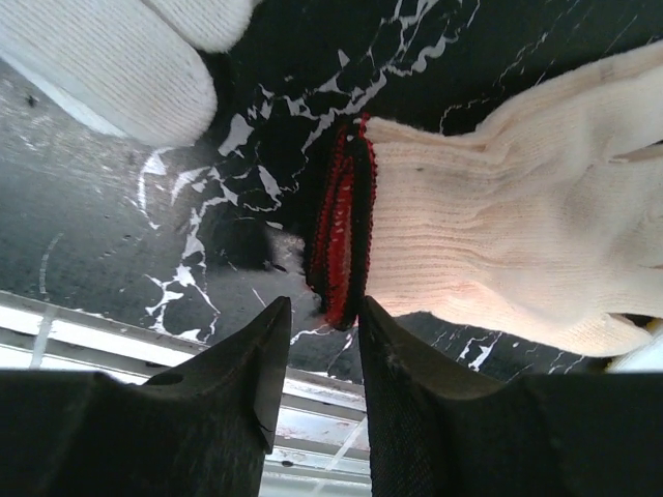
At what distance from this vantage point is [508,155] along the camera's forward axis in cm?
13.2

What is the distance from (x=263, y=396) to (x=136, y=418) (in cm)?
4.5

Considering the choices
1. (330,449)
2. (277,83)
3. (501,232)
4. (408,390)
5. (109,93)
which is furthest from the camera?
(330,449)

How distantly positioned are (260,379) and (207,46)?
0.304ft

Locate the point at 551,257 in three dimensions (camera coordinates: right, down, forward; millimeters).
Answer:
(92, 2, 169)

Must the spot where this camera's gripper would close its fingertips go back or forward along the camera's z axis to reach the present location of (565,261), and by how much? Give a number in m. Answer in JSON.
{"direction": "forward", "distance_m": 0.025}

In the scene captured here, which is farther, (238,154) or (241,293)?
(241,293)

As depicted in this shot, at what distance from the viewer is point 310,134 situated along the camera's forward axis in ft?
0.456

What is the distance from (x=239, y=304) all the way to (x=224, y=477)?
0.108 meters

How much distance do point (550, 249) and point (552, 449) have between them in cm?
15.7

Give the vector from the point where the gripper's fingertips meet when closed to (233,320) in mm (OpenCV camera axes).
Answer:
(-39, 9, 22)

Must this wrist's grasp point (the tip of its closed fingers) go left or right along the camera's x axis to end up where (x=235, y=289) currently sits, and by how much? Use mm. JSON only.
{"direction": "left", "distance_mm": 36}

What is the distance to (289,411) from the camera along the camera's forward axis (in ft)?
0.686

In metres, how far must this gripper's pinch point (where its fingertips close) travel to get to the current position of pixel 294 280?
0.024

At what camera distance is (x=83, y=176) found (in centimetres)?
13.0

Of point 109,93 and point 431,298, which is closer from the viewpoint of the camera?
point 109,93

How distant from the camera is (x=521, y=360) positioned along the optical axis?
0.754 ft

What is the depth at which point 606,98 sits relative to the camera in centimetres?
13.8

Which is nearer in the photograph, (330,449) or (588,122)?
(588,122)

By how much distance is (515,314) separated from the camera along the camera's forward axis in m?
0.182

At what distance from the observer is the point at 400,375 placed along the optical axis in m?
0.078

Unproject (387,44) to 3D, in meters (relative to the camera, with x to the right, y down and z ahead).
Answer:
(0.018, -0.067, 0.130)

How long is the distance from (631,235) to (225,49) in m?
0.185

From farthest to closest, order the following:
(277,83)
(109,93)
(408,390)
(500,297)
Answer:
(500,297) > (277,83) > (109,93) > (408,390)

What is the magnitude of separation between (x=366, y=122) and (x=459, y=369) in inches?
2.97

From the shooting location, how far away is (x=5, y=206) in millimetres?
129

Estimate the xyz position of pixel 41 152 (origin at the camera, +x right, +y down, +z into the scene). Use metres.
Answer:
(-0.089, -0.031, 0.124)
